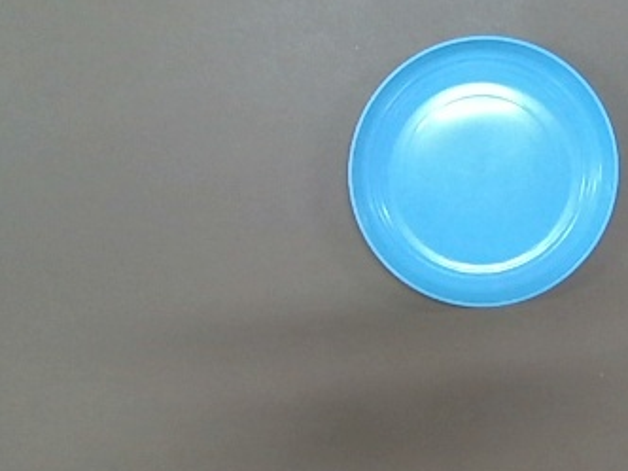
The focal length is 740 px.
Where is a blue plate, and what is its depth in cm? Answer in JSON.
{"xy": [485, 171], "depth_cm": 55.4}
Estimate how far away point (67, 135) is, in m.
0.55
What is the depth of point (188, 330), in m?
0.58
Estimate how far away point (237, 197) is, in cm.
56.2
